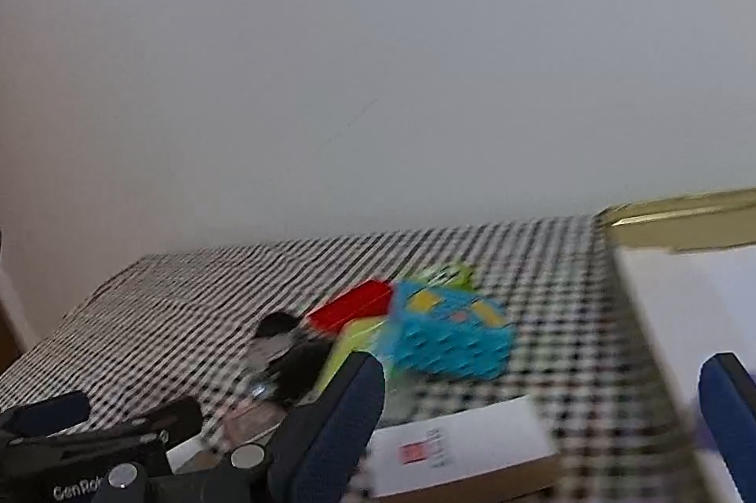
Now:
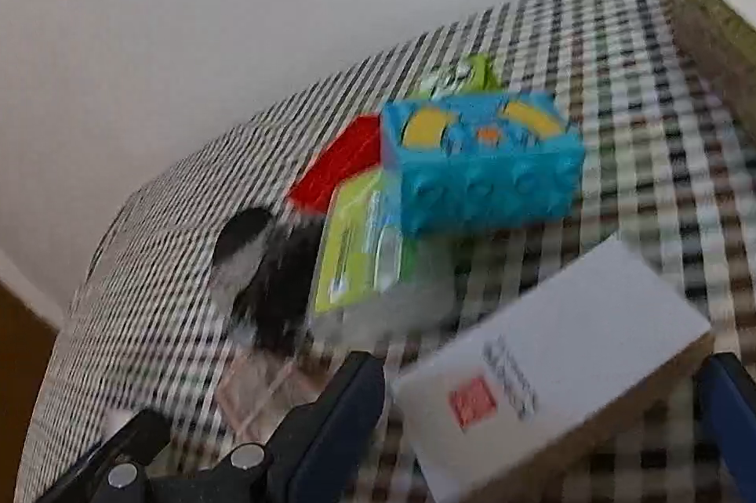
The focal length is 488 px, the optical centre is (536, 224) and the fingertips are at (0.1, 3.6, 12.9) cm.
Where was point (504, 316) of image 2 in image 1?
[444, 418]
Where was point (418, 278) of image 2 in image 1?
[394, 387]
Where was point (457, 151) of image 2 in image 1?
[438, 319]
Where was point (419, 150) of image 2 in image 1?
[415, 313]
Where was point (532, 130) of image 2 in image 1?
[484, 321]
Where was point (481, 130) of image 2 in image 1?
[455, 312]
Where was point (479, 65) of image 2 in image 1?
[465, 270]
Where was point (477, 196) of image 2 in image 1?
[443, 349]
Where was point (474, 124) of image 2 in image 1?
[452, 308]
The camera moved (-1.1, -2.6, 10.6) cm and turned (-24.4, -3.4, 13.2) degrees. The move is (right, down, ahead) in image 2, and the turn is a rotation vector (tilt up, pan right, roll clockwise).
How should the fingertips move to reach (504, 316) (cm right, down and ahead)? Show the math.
Same point in image 1: (444, 418)
Lens distortion: too large to triangulate
Depth by eye ≈ 12.7 cm
Right of the camera = (x - centre x) · depth / focal length = (504 - 536) · 12.7 / 488 = -0.8 cm
Down from the camera = (y - centre y) · depth / focal length = (316 - 224) · 12.7 / 488 = 2.4 cm
Offset = (right, down, depth) - fingertips = (-0.8, 2.4, 12.7) - (0.1, 3.6, 12.9) = (-0.9, -1.2, -0.2) cm
Between the fingers? maybe
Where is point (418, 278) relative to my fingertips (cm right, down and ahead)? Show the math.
Same point in image 1: (394, 387)
Lens distortion: too large to triangulate
Depth by eye ≈ 15.2 cm
Right of the camera = (x - centre x) · depth / focal length = (418 - 536) · 15.2 / 488 = -3.7 cm
Down from the camera = (y - centre y) · depth / focal length = (278 - 224) · 15.2 / 488 = 1.7 cm
Offset = (right, down, depth) - fingertips = (-3.7, 1.7, 15.2) - (0.1, 3.6, 12.9) = (-3.8, -1.9, 2.3) cm
Between the fingers? no
